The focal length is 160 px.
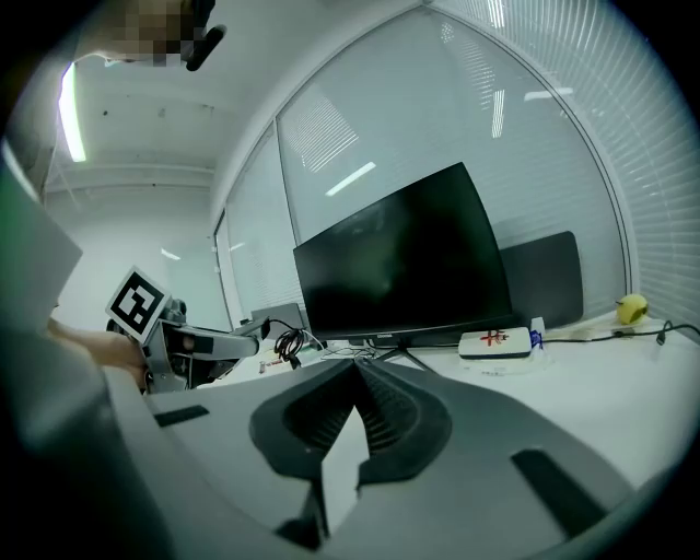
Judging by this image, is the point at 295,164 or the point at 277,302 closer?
the point at 295,164

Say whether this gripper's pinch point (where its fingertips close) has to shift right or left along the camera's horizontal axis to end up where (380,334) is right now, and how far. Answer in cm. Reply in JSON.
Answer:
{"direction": "right", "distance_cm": 7.9}

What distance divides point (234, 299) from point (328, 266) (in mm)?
1875

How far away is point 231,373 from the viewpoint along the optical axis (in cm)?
63.9

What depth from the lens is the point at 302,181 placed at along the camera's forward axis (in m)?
0.791

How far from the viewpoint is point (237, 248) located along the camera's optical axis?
1.452 m

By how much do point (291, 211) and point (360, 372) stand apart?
0.955 m

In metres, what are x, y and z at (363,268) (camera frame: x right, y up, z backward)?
(0.027, 0.027, -0.454)

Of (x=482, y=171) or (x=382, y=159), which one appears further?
(x=382, y=159)

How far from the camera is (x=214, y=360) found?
0.149 metres

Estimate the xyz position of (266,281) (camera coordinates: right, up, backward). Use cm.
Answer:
(-63.8, -2.6, -112.5)

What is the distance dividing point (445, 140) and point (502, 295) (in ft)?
1.611

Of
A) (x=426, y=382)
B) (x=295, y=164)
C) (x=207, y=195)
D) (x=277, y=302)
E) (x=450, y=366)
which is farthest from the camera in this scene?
(x=207, y=195)

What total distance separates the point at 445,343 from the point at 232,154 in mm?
2542

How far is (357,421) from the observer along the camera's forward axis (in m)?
0.268

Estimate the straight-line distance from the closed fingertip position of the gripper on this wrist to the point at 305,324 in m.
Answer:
0.837

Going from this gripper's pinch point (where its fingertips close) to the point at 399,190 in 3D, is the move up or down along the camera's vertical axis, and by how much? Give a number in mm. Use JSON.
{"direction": "up", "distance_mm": 271}

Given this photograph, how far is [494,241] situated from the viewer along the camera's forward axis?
0.275m

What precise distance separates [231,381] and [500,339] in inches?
37.36

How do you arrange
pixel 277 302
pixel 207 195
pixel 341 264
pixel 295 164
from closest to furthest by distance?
1. pixel 341 264
2. pixel 295 164
3. pixel 277 302
4. pixel 207 195

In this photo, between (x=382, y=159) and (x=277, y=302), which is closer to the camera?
(x=382, y=159)

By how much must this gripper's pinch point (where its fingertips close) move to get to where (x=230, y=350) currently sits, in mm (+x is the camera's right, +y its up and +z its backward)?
(-134, -30, -48)

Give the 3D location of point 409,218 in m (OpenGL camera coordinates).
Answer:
(0.132, 0.143, -0.371)

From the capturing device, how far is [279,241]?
3.132ft

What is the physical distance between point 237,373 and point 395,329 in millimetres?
764

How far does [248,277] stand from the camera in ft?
4.386

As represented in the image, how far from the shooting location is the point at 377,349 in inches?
22.65
